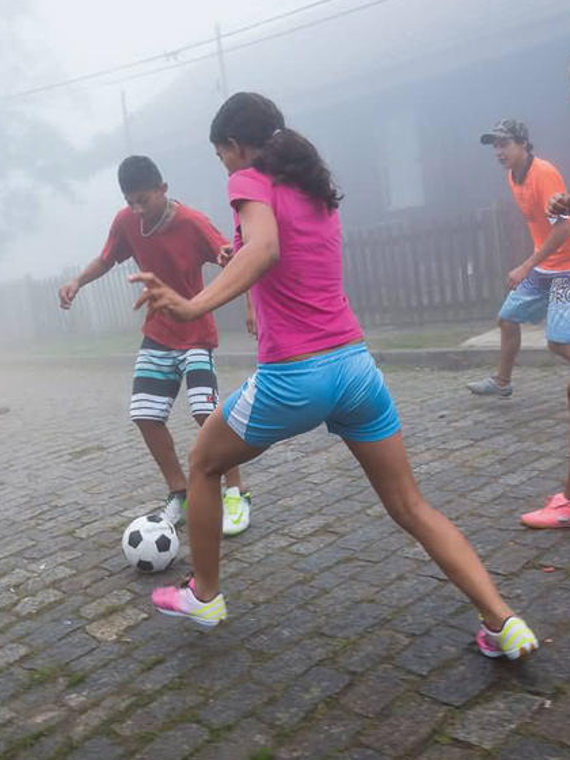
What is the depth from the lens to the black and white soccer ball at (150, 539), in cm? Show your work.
Opposite edges: (150, 513), (150, 573)
Real size across the view ≈ 26.9 cm
Apparent size = 573 - 513 = 60 px
Focal length ≈ 830 px
Distance from the camera = focal length · real size / apparent size = 830 · 26.9 / 60 = 372.1 cm
